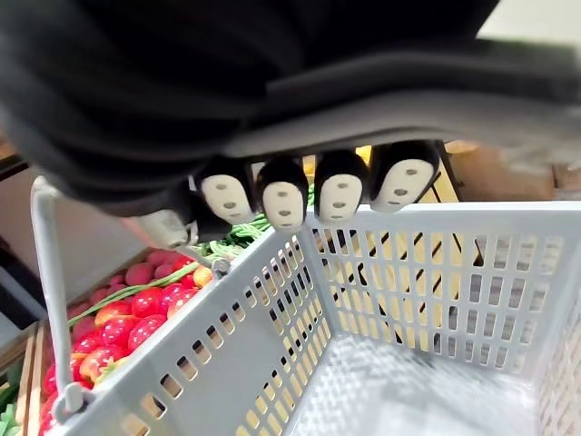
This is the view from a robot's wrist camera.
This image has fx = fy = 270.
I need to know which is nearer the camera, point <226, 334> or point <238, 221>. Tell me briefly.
Going with point <238, 221>.
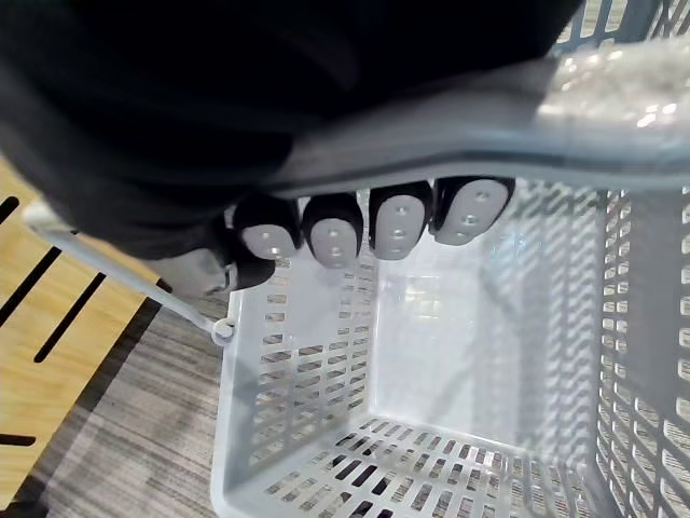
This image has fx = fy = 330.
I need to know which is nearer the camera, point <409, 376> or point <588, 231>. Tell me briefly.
Going with point <588, 231>.
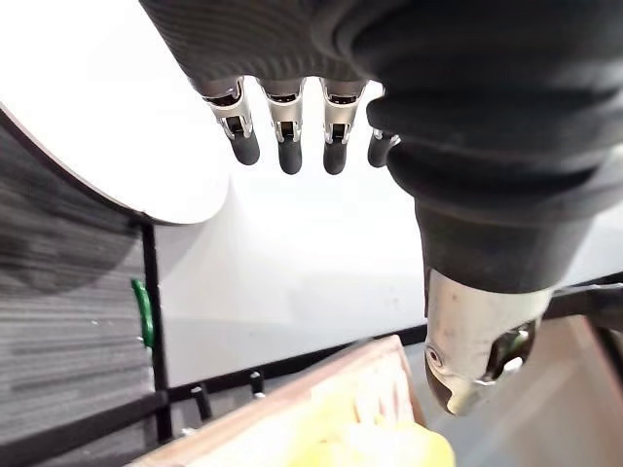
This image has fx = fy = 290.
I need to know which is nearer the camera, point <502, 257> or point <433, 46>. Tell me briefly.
Going with point <433, 46>.
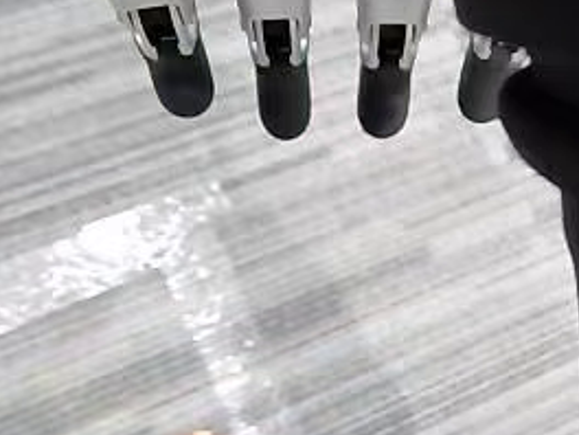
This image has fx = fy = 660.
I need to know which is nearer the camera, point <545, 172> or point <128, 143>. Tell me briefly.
Going with point <545, 172>.
